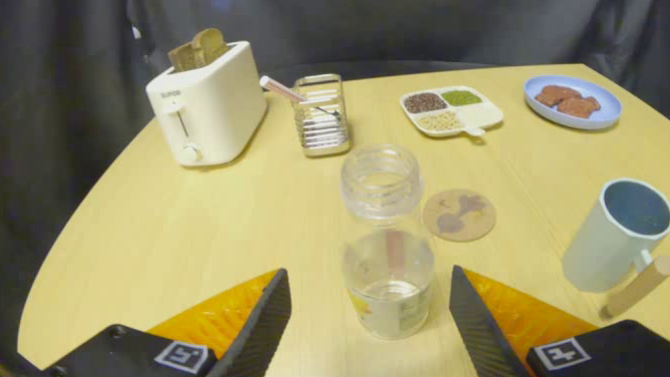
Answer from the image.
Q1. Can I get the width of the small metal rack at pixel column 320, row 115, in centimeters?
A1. 7.1

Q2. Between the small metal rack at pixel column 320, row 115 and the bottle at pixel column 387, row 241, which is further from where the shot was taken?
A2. small metal rack

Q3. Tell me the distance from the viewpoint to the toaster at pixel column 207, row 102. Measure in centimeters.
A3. 38.6

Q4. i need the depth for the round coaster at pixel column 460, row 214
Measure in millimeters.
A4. 353

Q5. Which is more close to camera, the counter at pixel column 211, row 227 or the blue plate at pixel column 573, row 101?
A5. counter

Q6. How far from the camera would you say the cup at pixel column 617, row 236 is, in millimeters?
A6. 199

